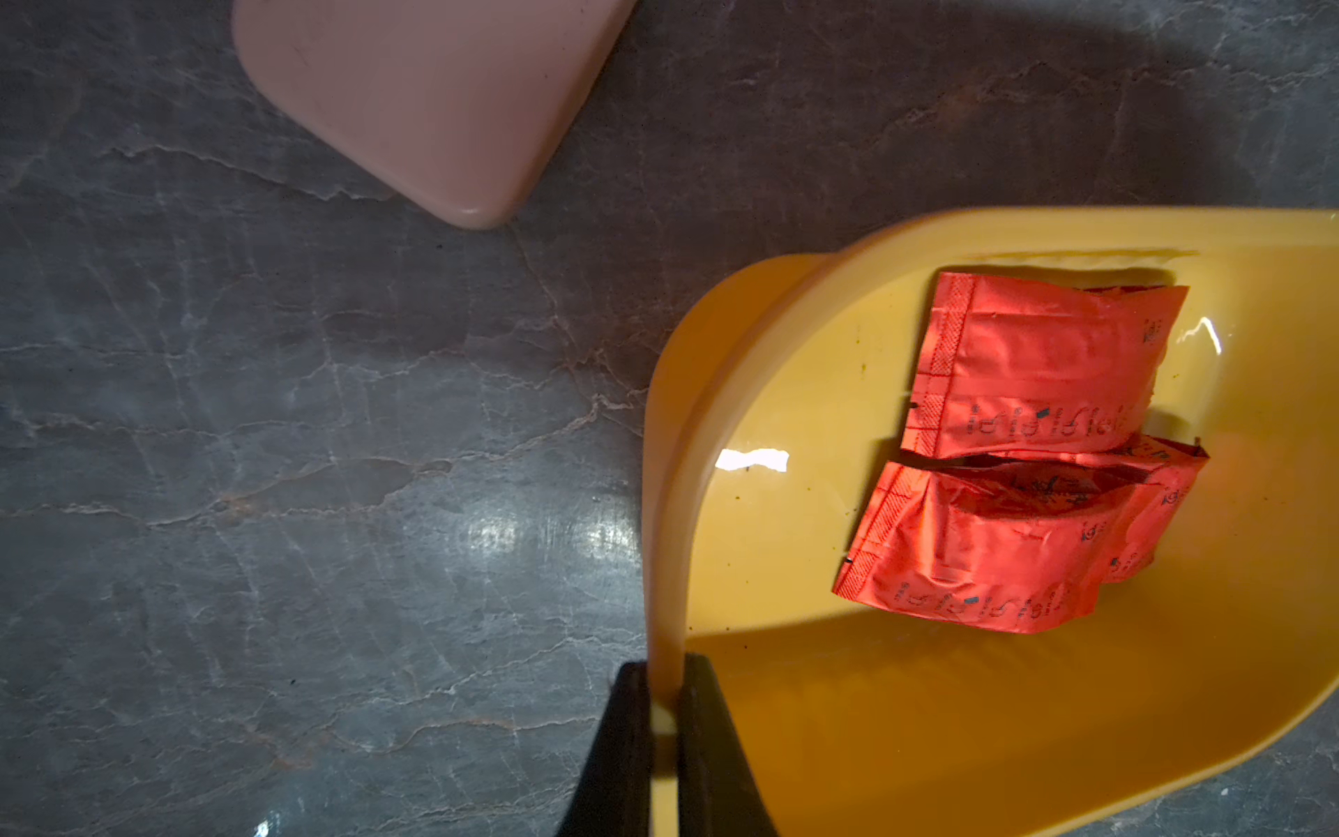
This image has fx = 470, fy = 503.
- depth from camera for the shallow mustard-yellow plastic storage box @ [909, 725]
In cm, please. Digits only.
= 16
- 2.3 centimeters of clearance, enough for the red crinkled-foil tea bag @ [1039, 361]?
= no
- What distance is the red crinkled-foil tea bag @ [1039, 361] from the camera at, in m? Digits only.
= 0.14
